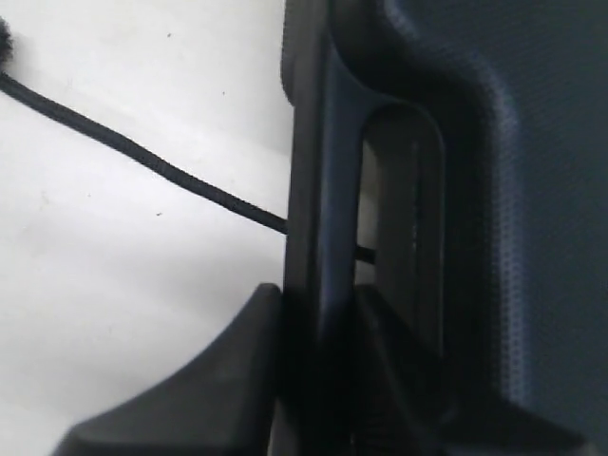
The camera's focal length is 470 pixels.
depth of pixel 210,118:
8.9 in
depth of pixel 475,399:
2.7 in
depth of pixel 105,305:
8.3 in
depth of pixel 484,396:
2.7 in
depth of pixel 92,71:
8.7 in
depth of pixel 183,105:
8.8 in
